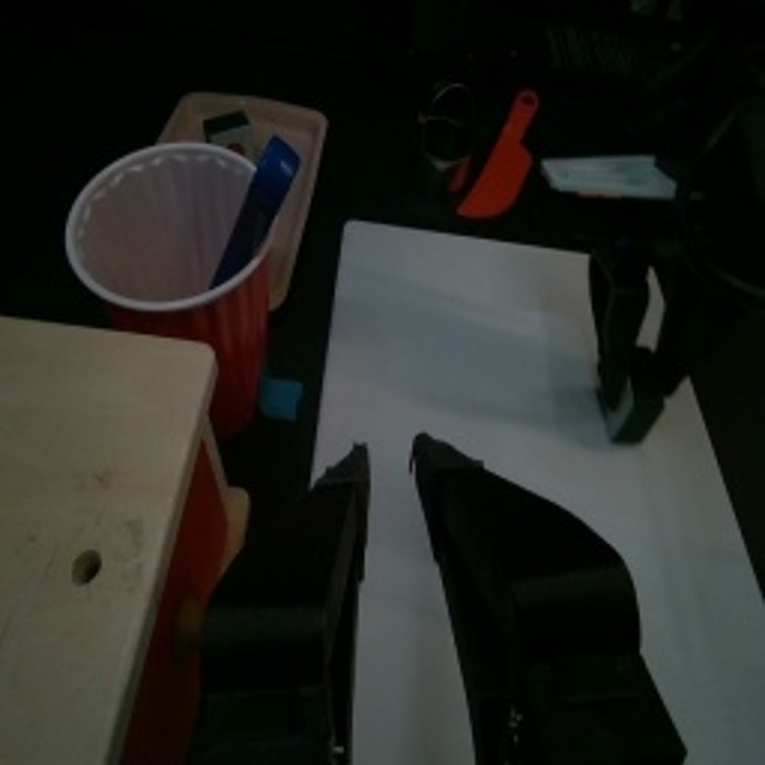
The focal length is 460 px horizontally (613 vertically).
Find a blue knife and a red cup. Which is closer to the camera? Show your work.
Blue knife: at (276, 189), depth ≈ 18.2 cm
Red cup: at (168, 237), depth ≈ 28.2 cm
Depths: 18.2 < 28.2
Answer: blue knife
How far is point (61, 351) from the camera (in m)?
0.19
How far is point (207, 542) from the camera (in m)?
0.23
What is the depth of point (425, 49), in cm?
52.7
